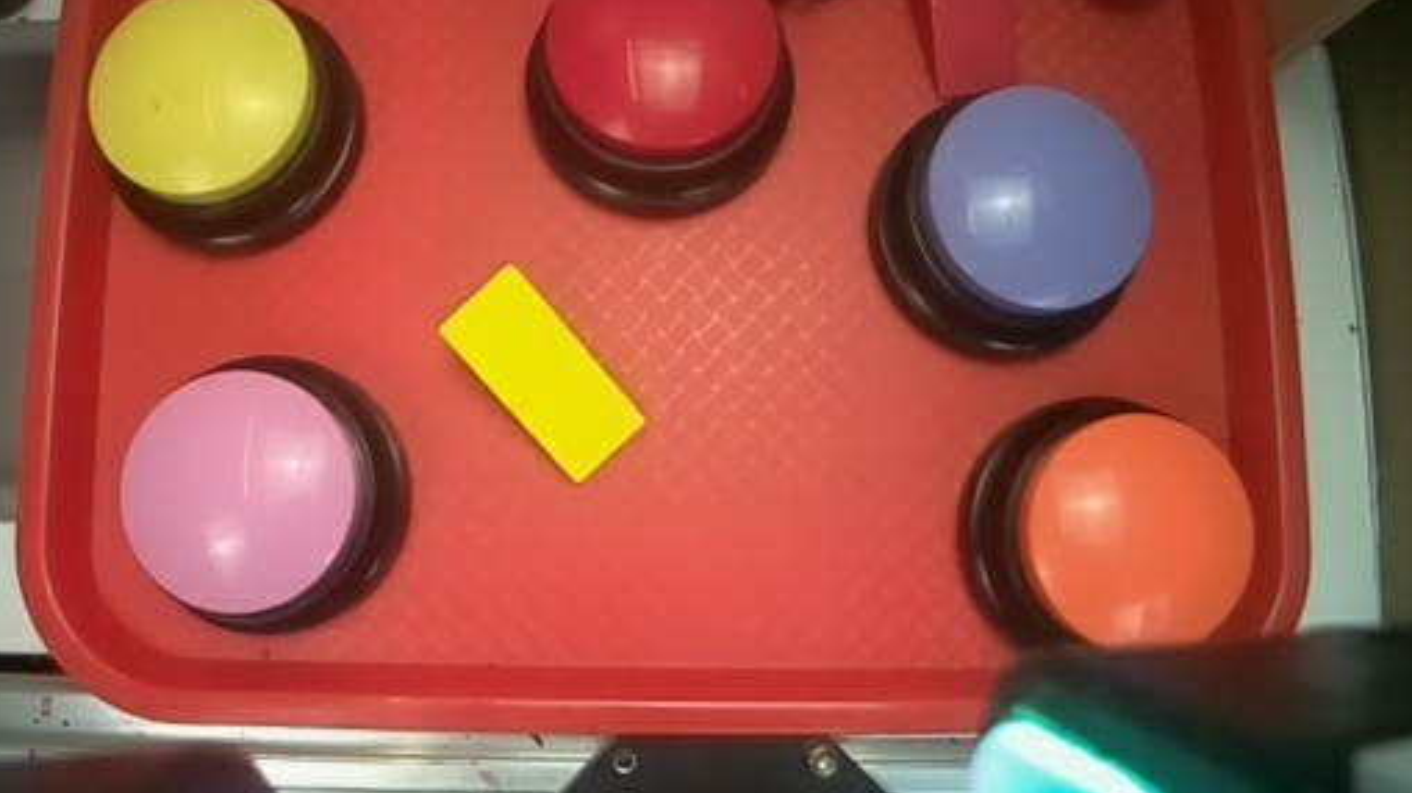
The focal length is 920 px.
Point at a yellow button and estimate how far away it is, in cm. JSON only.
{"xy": [206, 98], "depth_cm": 26.1}
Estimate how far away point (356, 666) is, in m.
0.29
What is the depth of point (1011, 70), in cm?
29.8
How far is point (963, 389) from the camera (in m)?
0.29
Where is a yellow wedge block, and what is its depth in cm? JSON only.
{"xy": [542, 370], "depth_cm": 27.6}
